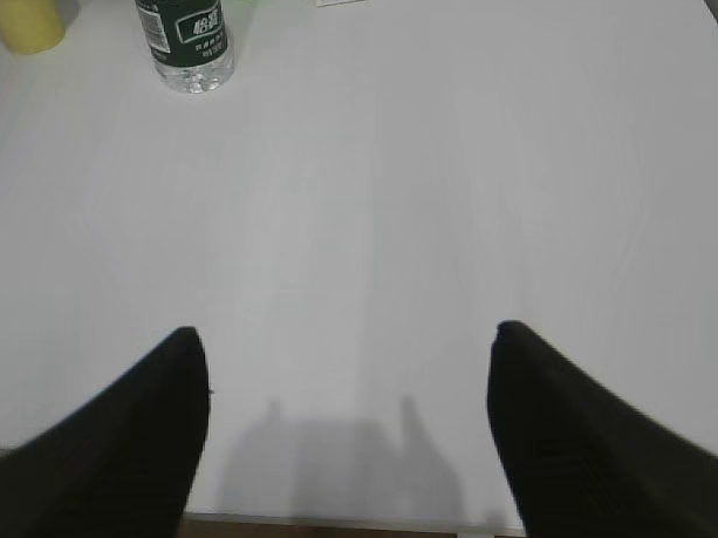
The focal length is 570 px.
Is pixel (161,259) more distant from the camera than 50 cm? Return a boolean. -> false
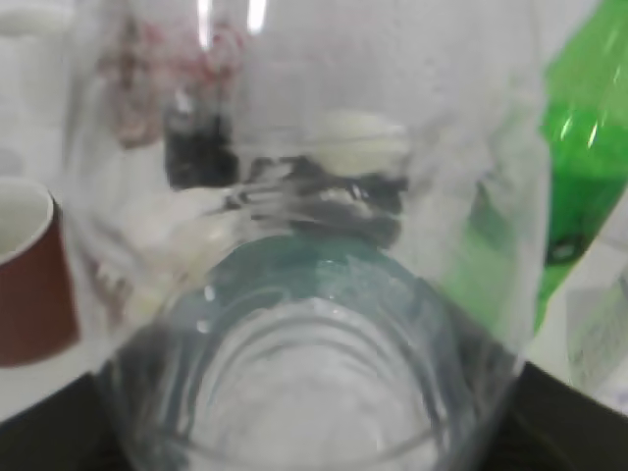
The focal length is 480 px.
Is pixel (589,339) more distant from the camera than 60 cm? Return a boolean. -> false
